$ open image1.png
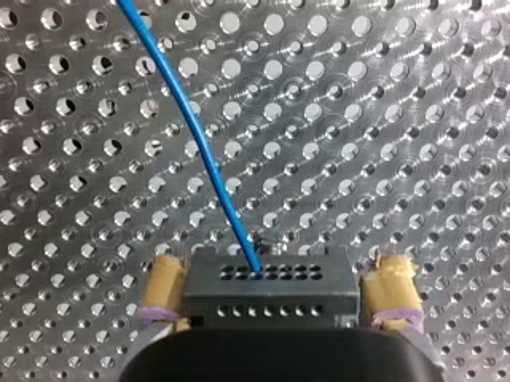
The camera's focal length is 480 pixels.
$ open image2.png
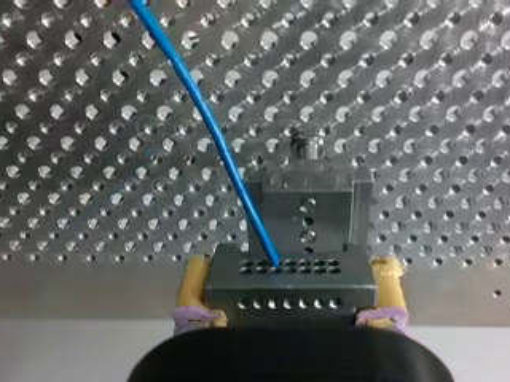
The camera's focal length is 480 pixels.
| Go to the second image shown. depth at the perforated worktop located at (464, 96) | 257 millimeters |
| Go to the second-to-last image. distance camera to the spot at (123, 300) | 282 millimeters |
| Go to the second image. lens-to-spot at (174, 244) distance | 330 millimeters |
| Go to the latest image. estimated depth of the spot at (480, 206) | 297 millimeters |
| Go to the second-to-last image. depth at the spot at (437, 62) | 230 millimeters |
